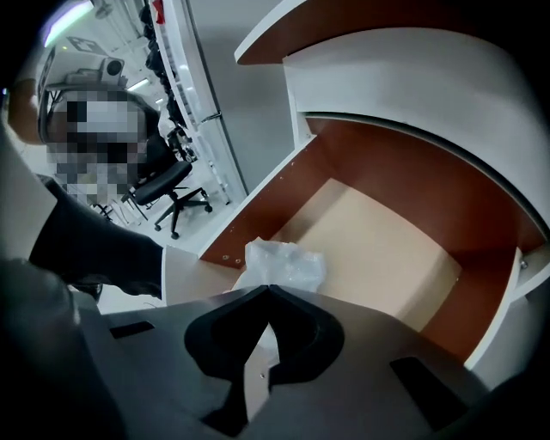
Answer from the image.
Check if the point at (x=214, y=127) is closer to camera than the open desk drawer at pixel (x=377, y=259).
no
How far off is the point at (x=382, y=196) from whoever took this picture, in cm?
16 centimetres
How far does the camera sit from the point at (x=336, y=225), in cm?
20 centimetres
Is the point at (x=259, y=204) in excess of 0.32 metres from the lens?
no
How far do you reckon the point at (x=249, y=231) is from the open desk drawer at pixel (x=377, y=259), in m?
0.20 metres
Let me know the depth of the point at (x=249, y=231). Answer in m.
0.22 metres
